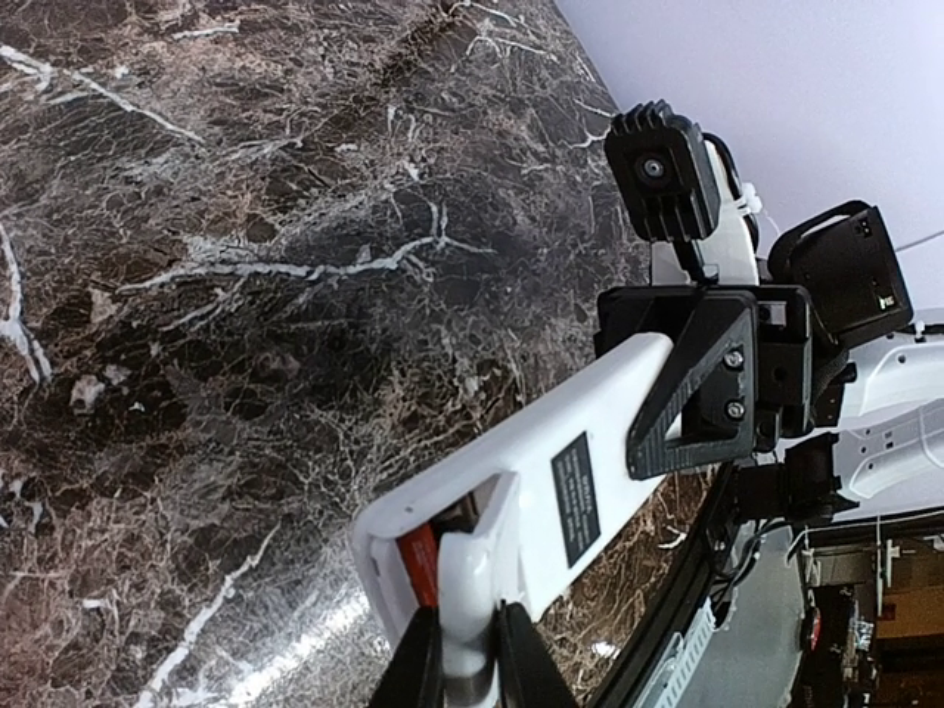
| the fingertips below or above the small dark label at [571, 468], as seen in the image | below |
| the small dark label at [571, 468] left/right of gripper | right |
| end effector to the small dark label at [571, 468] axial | 42 mm |
